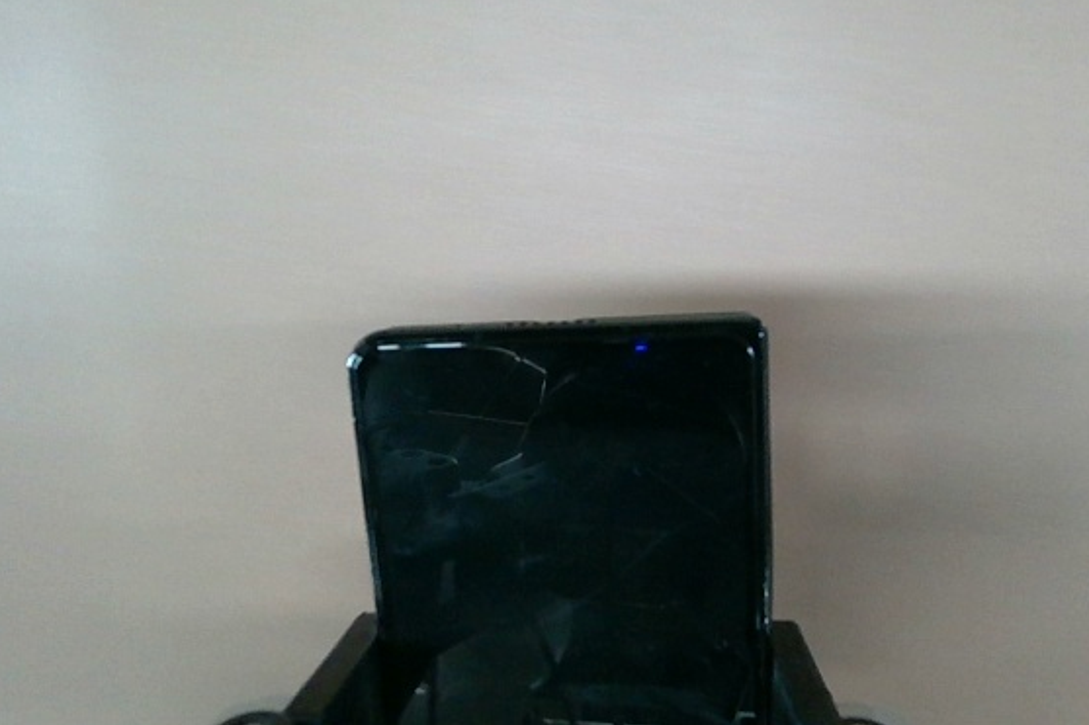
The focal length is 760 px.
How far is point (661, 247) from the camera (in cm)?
19.9
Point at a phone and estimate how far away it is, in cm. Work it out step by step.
Position in the image: (566, 473)
Opposite edges: (374, 577), (768, 565)
Apparent size = √((768 - 374)² + (577 - 565)²) = 394 px
Actual size ≈ 6.6 cm
Distance from the camera = focal length × actual size / apparent size = 760 × 6.6 / 394 = 12.7 cm
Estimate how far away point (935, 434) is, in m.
0.202
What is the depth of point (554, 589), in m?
0.123
